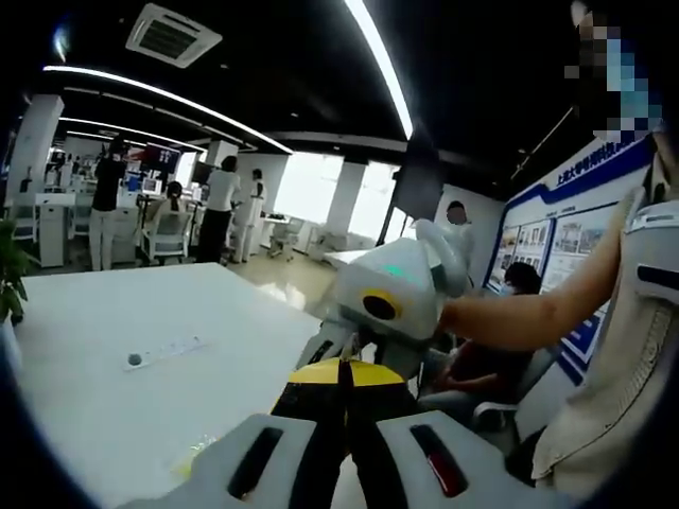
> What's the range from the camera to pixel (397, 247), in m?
0.147 metres from the camera.
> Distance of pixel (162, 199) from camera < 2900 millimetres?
yes
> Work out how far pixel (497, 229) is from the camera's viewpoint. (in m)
Pixel (497, 229) sits about 3.879 metres away.
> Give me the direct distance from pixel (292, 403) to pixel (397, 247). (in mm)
Around 112 millimetres.
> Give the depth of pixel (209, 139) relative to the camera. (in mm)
About 5372 millimetres.
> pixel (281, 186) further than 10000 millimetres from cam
no
